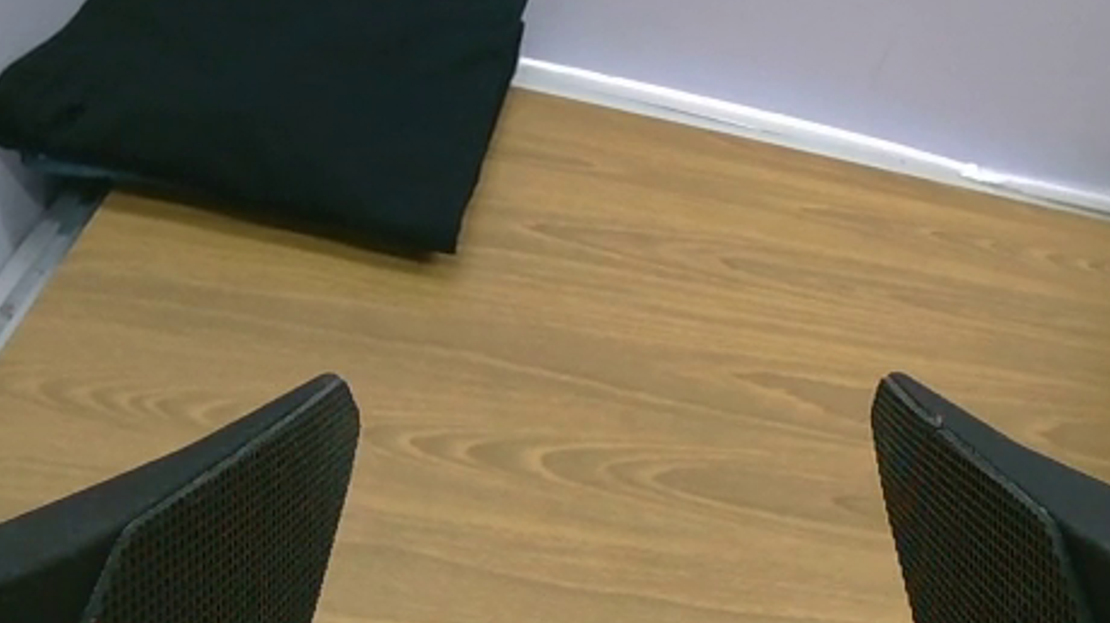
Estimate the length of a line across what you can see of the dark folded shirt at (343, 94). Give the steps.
Physical span ≈ 24.5 cm
Edge pixels: (67, 27), (493, 131)
Span in the image = √((493 - 67)² + (131 - 27)²) = 439 px
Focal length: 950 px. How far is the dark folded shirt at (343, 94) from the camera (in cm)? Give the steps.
Depth = focal length × physical span / span in the image = 950 × 24.5 / 439 = 53.0 cm
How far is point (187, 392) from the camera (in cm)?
43.8
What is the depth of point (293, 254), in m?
0.512
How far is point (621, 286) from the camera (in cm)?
55.9
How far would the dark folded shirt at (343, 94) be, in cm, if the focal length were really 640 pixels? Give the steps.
Depth = focal length × physical span / span in the image = 640 × 24.5 / 439 = 35.7 cm
